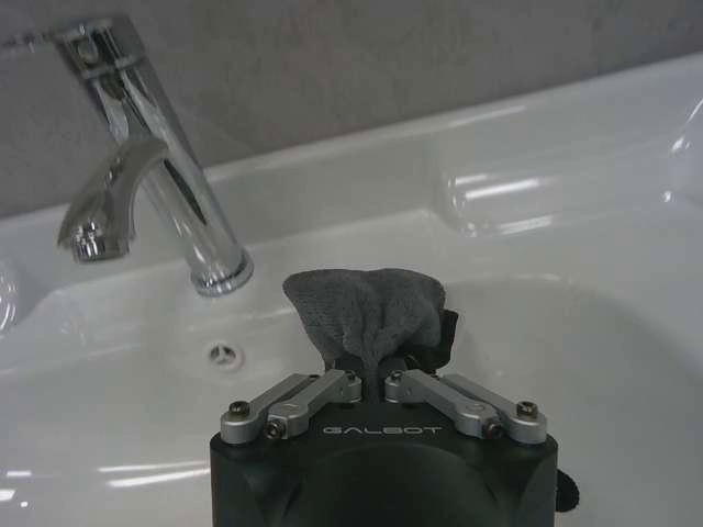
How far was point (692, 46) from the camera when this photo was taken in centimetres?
31.9

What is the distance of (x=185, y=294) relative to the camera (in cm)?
33.6

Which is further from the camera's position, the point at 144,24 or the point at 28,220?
the point at 28,220

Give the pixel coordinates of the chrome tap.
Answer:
[148,176]

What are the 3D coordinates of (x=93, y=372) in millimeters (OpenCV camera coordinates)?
(-186, 79, 314)

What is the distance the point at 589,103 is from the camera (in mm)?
311

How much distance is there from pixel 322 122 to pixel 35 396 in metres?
0.301

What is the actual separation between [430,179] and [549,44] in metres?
0.130

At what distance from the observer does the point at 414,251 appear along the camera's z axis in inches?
12.60

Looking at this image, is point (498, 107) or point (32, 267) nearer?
point (498, 107)

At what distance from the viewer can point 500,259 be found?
11.61 inches

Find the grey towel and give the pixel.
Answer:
(369, 312)

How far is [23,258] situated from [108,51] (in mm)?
237

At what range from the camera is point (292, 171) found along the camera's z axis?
0.337 metres

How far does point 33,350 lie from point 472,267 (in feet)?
1.125

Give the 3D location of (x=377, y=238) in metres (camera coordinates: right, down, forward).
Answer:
(0.025, -0.021, 0.340)

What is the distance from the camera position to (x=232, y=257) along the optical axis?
0.319 m

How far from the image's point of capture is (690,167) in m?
0.304

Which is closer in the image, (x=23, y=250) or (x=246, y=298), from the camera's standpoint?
(x=246, y=298)
